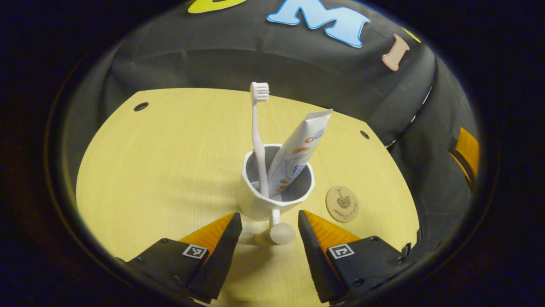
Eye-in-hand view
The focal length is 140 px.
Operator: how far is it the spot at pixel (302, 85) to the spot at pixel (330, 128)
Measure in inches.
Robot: About 8.9 in.
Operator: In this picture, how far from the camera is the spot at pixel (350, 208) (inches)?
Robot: About 10.2 in.
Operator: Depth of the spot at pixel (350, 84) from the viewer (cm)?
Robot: About 47.3 cm.
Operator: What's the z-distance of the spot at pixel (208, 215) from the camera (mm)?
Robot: About 178 mm.
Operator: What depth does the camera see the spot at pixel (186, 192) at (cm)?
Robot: About 19.0 cm.
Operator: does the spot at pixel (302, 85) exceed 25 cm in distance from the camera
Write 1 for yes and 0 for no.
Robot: 1
